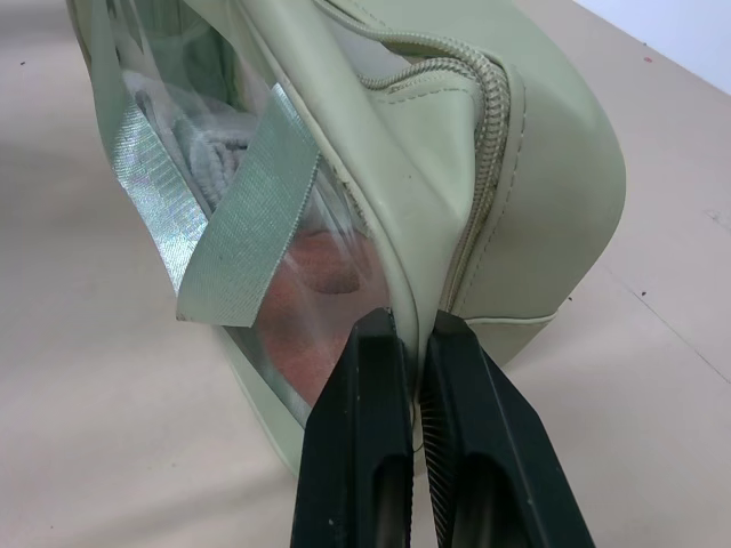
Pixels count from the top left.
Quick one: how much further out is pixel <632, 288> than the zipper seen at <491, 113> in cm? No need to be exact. 19 cm.
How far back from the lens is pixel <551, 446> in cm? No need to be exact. 6 cm.
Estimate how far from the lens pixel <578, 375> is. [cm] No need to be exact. 23 cm.
